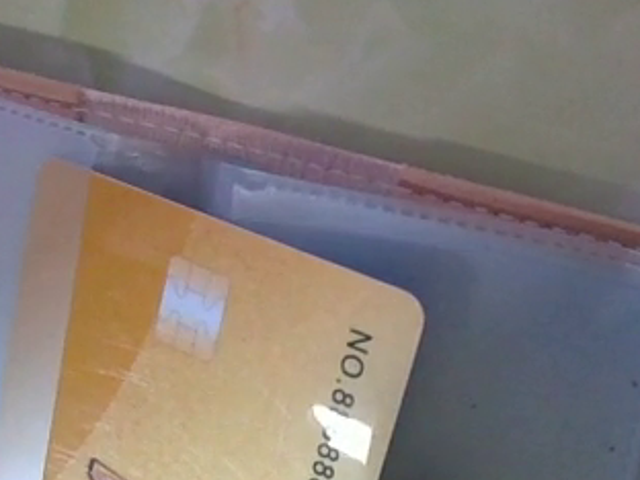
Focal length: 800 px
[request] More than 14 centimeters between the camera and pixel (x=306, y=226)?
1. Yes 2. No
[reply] 2
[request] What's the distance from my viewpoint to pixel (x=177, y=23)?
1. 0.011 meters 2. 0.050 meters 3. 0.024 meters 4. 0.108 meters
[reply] 4
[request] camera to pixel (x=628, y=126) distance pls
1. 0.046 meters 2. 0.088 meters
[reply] 2
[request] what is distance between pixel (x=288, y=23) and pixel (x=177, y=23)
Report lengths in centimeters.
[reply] 1.6 centimeters
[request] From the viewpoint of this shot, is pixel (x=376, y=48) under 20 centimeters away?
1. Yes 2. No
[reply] 1
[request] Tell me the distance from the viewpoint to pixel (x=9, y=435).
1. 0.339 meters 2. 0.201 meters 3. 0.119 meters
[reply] 3
